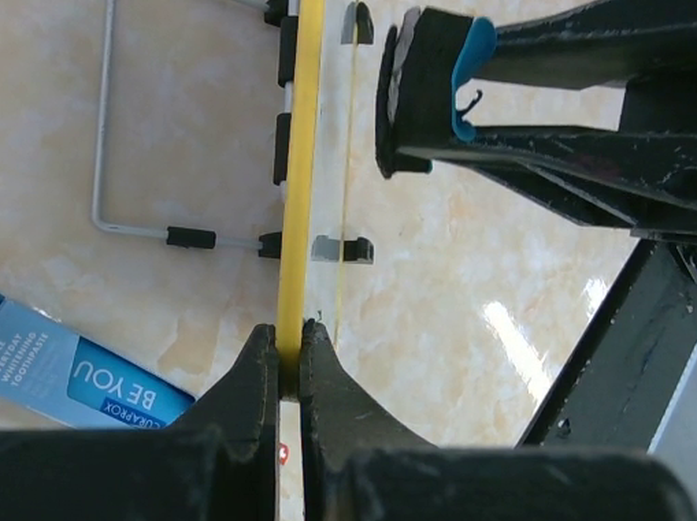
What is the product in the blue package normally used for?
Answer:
It is used for brushing and cleaning teeth.
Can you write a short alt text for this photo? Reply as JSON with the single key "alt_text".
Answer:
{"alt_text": "Black robot gripper grasping a yellow-edged item next to a grey wire rack and a blue package"}
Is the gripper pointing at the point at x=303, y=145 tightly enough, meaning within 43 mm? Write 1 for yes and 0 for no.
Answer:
0
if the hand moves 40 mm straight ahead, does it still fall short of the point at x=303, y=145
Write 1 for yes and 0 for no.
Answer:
0
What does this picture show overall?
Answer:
A black gripper holds a yellow-edged item beside a wire rack on a glossy marbled surface, with a blue toothpaste package and another black mechanical arm nearby.
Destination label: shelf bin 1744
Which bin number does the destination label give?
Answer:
Bin 1744
